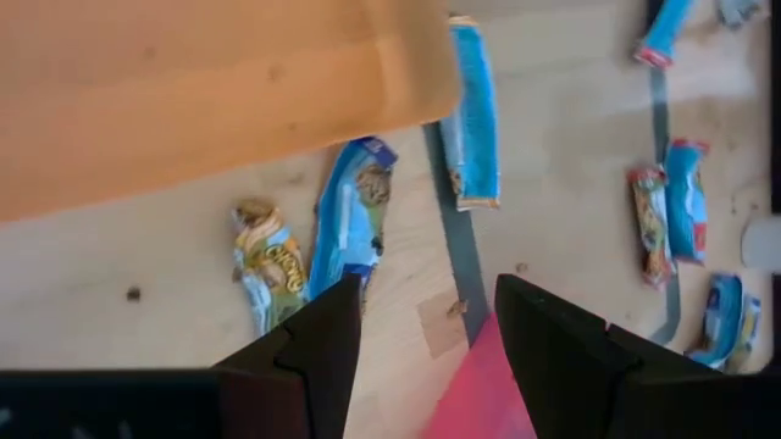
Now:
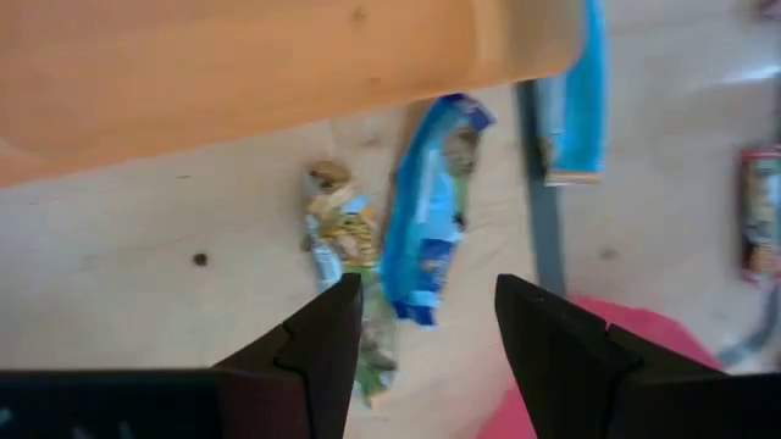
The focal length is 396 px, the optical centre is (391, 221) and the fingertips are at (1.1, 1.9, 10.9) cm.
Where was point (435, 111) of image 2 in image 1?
[348, 151]
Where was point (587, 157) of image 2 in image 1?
[487, 185]
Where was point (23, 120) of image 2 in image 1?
out of view
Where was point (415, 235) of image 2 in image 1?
[337, 261]
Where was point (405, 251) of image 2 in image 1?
[329, 276]
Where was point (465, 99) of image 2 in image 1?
[374, 140]
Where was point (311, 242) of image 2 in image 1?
[240, 273]
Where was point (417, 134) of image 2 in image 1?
[335, 172]
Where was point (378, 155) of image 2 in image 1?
[301, 192]
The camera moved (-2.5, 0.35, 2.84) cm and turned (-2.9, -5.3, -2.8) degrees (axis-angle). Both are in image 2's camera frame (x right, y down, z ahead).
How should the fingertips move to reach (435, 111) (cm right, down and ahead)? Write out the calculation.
Match in image 1: (348, 151)
Lens distortion: small
With the camera's turn undone = (348, 151) rotated by (2.9, 5.3, 2.8) degrees = (389, 129)
Disparity in x = 389 - 435 = -46 px
Pixels from centre = 389 - 391 = -2 px
Depth = (focal length · move right - pixels from centre · move ahead) / disparity = (396 · (-2.5) - (-2) · 2.84) / (-46) = (-990 - (-5.68)) / (-46) = -984.32 / (-46) = 21.4 cm
Right of the camera = (x - centre x) · depth / focal length = (435 - 391) · 21.4 / 396 = 2.4 cm
Down from the camera = (y - centre y) · depth / focal length = (111 - 221) · 21.4 / 396 = -5.9 cm
From the fingertips = (right, down, depth) - fingertips = (2.4, -5.9, 21.4) - (1.1, 1.9, 10.9) = (1.3, -7.8, 10.5) cm
Between the fingers? no
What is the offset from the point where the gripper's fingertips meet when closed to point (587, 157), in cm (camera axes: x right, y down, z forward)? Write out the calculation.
Match in image 1: (487, 185)
Lens distortion: small
With the camera's turn undone = (487, 185) rotated by (2.9, 5.3, 2.8) degrees = (530, 169)
Disparity in x = 530 - 587 = -57 px
Pixels from centre = 530 - 391 = 139 px
Depth = (focal length · move right - pixels from centre · move ahead) / disparity = (396 · (-2.5) - 139 · 2.84) / (-57) = (-990 - 394.76) / (-57) = -1384.76 / (-57) = 24.3 cm
Right of the camera = (x - centre x) · depth / focal length = (587 - 391) · 24.3 / 396 = 12.0 cm
Down from the camera = (y - centre y) · depth / focal length = (157 - 221) · 24.3 / 396 = -3.9 cm
From the fingertips = (right, down, depth) - fingertips = (12.0, -3.9, 24.3) - (1.1, 1.9, 10.9) = (10.9, -5.8, 13.4) cm
Between the fingers? no
